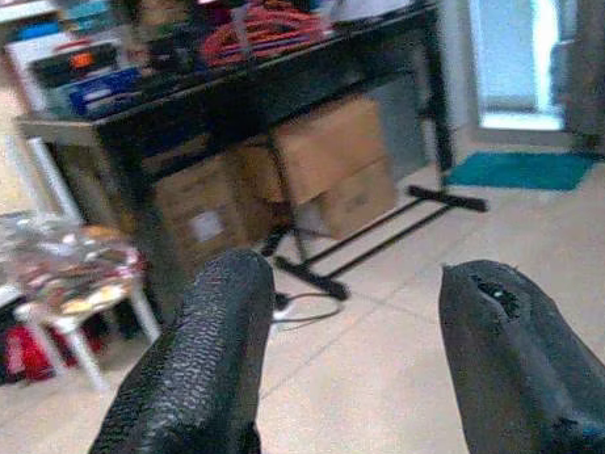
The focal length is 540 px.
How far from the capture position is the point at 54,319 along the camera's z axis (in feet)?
4.460

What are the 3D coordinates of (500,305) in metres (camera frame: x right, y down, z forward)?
(0.029, 0.011, 0.076)

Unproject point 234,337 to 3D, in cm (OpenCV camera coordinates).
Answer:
(-0.9, 1.4, 6.9)

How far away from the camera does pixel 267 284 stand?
96 millimetres

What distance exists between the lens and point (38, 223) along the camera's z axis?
149.6 cm

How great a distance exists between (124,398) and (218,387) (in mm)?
13

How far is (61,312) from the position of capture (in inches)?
53.16

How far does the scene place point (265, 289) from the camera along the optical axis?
0.094m

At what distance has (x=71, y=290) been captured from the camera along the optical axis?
134.9 cm

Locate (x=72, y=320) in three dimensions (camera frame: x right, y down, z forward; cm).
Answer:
(-57.6, 23.8, 135.4)

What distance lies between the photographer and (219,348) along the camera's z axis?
67 millimetres

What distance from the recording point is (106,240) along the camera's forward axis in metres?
1.397

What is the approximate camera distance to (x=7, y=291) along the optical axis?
1547mm
